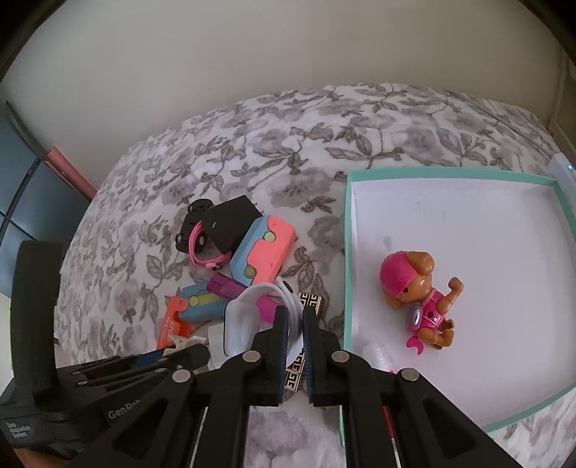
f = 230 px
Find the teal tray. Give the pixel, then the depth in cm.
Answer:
(x=347, y=251), 17.0 cm
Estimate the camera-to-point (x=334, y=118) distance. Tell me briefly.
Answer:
In this image, the depth of point (x=334, y=118) is roughly 31.9 cm.
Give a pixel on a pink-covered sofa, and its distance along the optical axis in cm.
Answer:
I don't see a pink-covered sofa.
